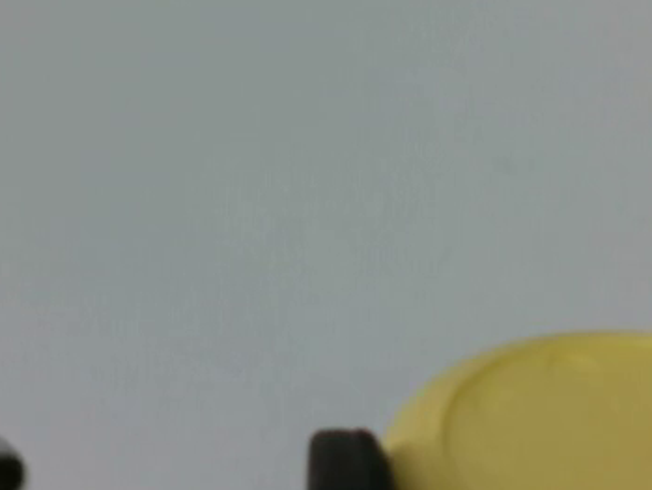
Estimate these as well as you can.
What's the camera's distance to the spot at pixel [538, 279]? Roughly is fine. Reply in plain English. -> The depth of the spot at pixel [538, 279] is 19 inches.
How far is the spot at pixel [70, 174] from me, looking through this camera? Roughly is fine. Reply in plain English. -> The estimated depth of the spot at pixel [70, 174] from the camera is 20 inches.
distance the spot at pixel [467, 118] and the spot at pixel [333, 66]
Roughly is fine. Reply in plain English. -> The 3D distance between the spot at pixel [467, 118] and the spot at pixel [333, 66] comes to 2 inches.
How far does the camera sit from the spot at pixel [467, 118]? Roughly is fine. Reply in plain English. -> The range from the camera to the spot at pixel [467, 118] is 18 inches.
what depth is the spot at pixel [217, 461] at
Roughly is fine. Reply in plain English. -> The spot at pixel [217, 461] lies at roughly 21 inches from the camera.
